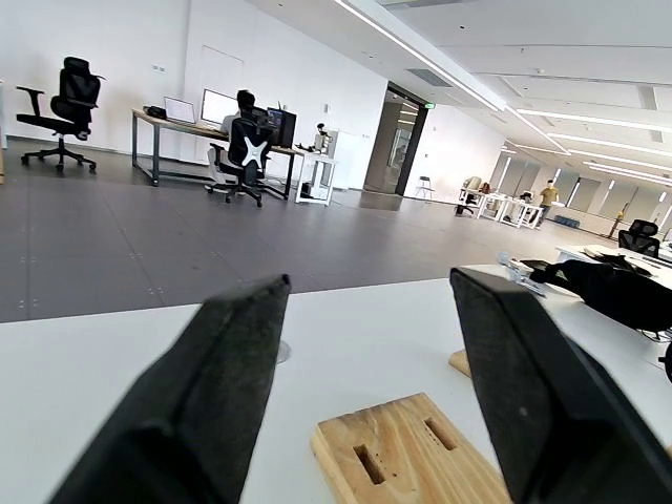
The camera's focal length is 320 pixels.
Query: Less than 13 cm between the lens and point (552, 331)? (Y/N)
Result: Y
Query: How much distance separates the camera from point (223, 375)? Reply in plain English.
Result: From the lens, point (223, 375) is about 6.1 cm away.
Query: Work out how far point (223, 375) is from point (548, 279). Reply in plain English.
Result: The distance of point (223, 375) from point (548, 279) is about 110.2 cm.
